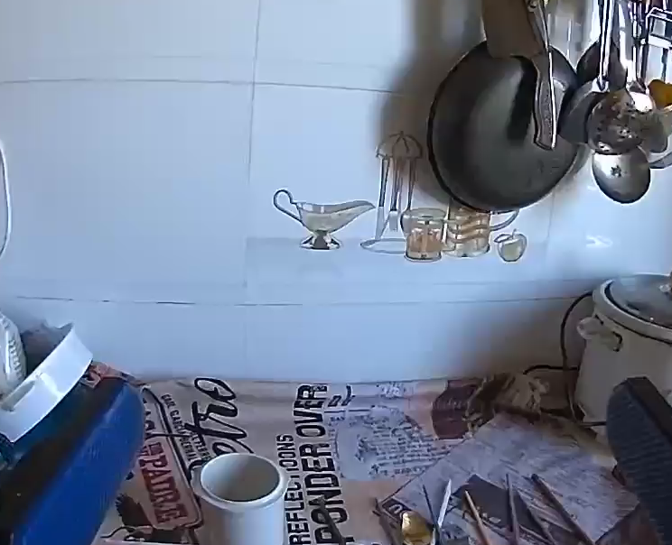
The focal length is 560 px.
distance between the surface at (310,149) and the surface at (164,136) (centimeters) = 19
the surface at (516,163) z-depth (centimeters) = 67
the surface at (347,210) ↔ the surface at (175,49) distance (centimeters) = 31
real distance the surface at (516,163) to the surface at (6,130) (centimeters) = 67
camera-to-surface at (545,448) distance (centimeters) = 73
